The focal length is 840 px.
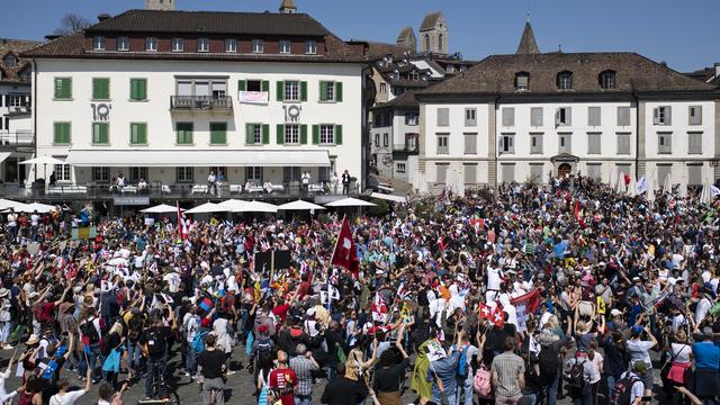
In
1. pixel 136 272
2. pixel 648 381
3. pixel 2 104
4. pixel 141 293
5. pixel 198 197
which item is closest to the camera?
pixel 648 381

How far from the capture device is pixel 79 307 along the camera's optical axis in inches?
688

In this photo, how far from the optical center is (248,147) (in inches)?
1971

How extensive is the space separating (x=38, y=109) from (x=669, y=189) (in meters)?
39.8

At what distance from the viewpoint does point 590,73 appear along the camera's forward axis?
62156 mm

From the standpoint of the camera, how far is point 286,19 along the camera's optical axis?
171 ft

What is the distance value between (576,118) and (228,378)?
49.3 m

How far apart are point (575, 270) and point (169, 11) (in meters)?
37.7

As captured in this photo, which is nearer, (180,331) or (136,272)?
(180,331)

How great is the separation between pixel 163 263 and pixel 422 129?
3873cm

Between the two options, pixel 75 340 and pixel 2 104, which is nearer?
pixel 75 340

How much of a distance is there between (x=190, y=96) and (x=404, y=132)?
27.0 meters

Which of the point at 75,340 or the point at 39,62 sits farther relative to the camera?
the point at 39,62

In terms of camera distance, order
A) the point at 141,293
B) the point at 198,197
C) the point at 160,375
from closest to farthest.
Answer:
the point at 160,375
the point at 141,293
the point at 198,197

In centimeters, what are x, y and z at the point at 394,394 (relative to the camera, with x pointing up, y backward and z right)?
(-272, -1189, 49)

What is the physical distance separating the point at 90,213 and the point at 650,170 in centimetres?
3962

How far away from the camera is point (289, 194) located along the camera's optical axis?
1877 inches

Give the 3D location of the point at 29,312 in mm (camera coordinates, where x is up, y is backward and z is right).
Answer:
(-2661, -20375, -8011)

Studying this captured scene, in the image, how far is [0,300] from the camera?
20047 mm

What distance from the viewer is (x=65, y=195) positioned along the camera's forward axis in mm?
45406

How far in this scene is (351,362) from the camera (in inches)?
458

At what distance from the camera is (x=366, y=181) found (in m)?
54.0

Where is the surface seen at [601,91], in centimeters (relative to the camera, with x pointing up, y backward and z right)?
(804, -6094, 1751)
